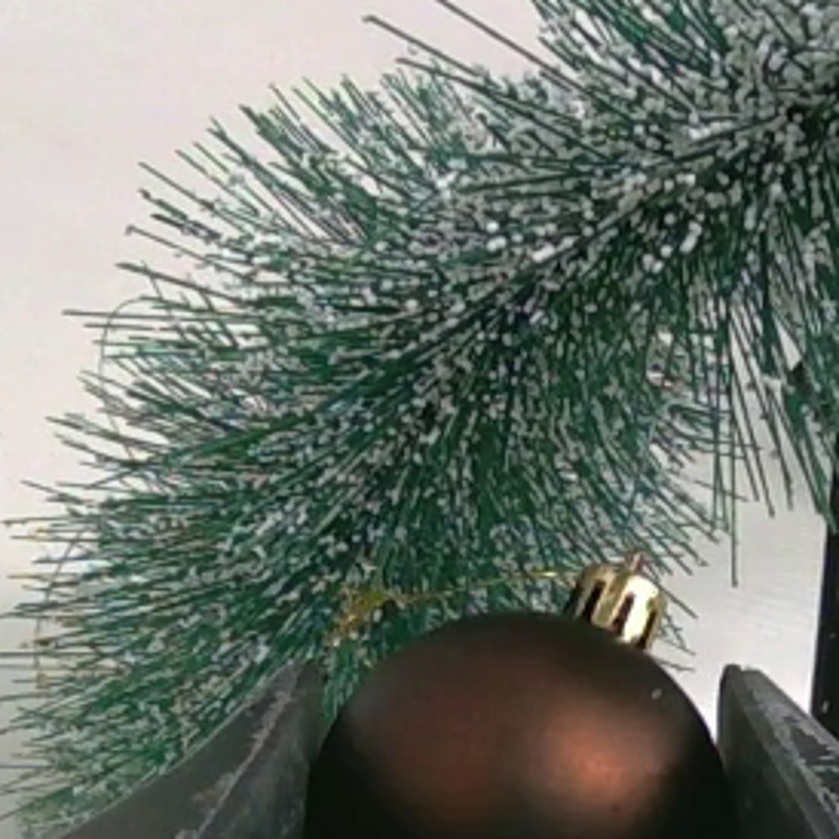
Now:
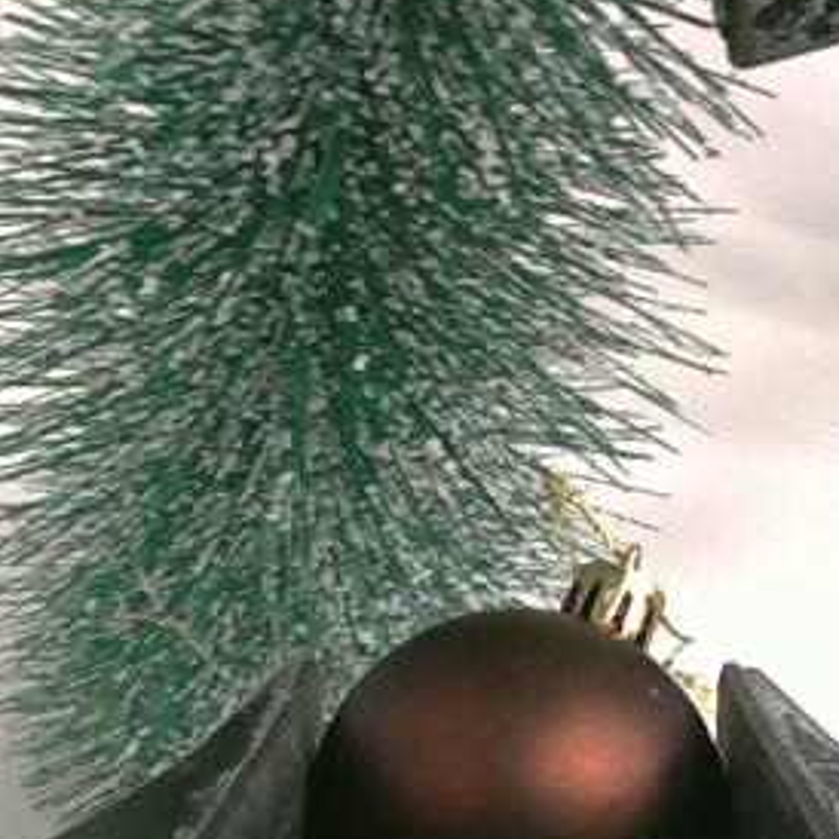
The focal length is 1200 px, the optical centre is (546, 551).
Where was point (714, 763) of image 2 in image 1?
on the gripper
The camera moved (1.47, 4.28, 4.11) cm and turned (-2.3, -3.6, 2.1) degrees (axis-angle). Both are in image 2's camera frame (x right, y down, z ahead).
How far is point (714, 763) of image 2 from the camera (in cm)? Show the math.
In image 1: it moves with the camera, so can't triangulate
Estimated depth: about 13.4 cm
